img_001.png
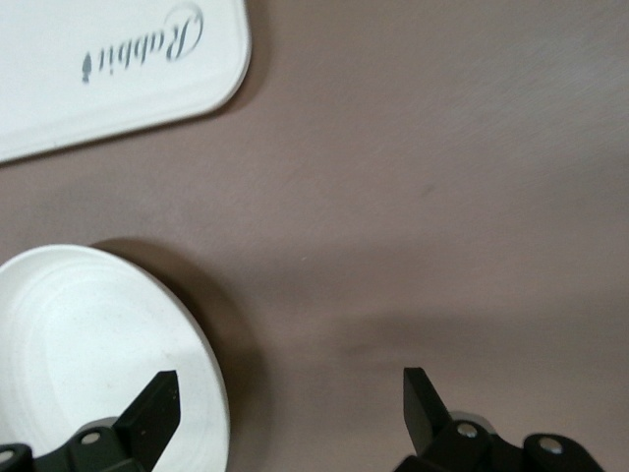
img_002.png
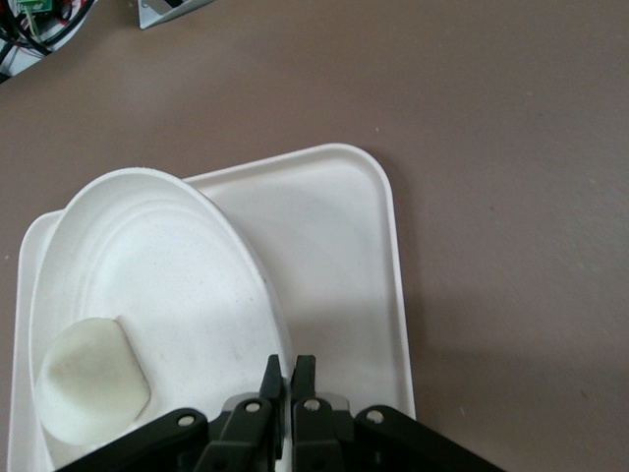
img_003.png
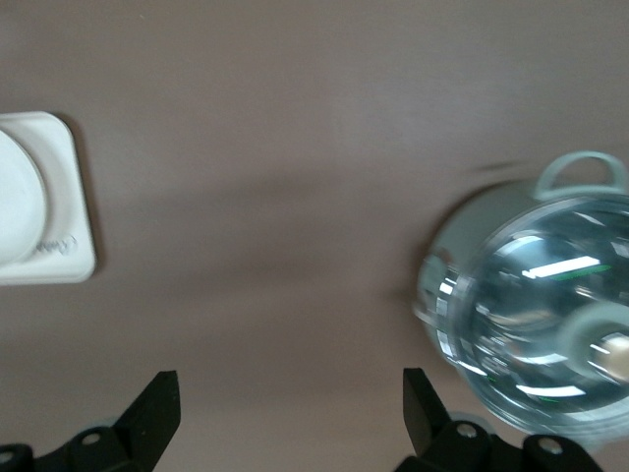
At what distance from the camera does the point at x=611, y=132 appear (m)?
I'd say 0.419 metres.
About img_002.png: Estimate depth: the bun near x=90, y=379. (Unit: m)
It's 0.197 metres away.
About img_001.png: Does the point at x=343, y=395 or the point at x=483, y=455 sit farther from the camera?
Probably the point at x=343, y=395.
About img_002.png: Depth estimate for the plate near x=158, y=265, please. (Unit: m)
Maybe 0.211 metres.
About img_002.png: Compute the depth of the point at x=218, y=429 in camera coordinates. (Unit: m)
Maybe 0.112 metres.
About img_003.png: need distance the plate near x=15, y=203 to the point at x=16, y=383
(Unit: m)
Approximately 0.283 metres.
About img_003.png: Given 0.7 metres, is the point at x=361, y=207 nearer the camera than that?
yes
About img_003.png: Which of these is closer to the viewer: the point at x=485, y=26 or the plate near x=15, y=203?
Pretty sure it's the point at x=485, y=26.
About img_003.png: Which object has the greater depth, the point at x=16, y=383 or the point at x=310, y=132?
The point at x=16, y=383 lies farther out.
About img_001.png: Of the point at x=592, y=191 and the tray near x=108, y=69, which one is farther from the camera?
The tray near x=108, y=69 lies farther out.
